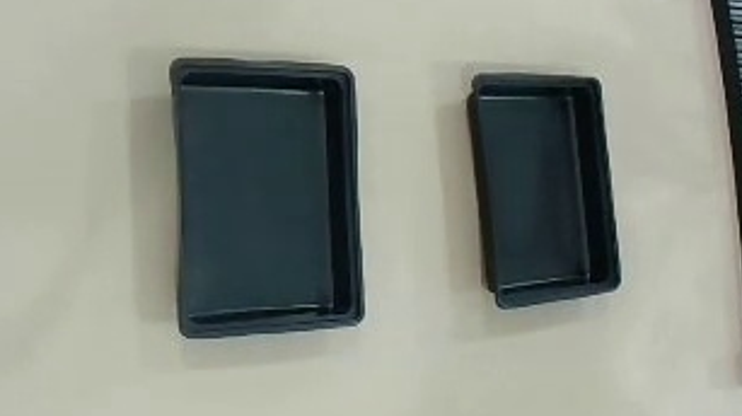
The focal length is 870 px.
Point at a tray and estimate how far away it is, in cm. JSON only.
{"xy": [540, 134], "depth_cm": 73.8}
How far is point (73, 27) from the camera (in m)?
0.561
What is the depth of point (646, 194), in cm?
79.7
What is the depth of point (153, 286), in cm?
59.5
